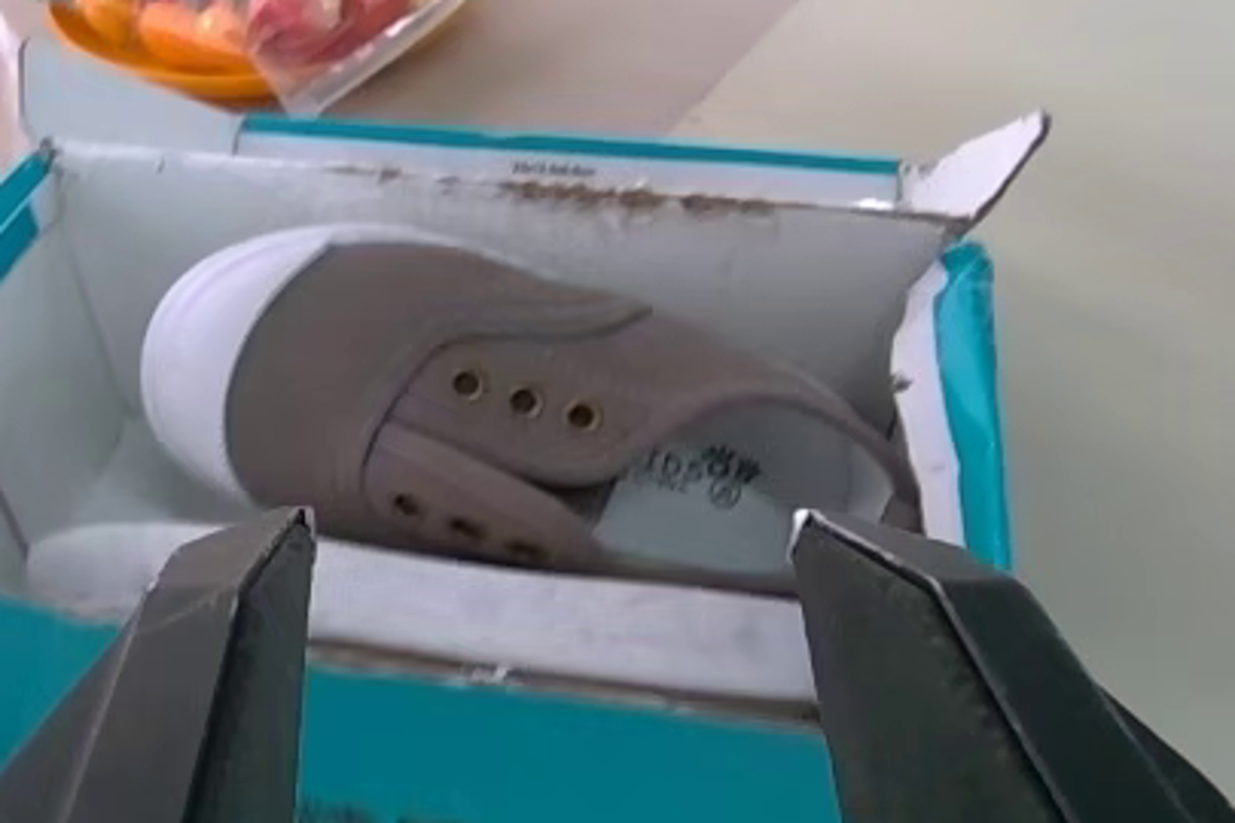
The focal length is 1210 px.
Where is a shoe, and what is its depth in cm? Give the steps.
Pixel: (428, 391)
Endpoints: (497, 563), (559, 283)
Apparent size = √((559 − 497)² + (563 − 283)²) = 287 px
Actual size ≈ 6.3 cm
Depth = focal length × actual size ÷ apparent size = 1210 × 6.3 ÷ 287 = 26.6 cm
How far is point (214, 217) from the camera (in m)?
0.31
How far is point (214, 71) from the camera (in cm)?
47.2
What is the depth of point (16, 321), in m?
0.29
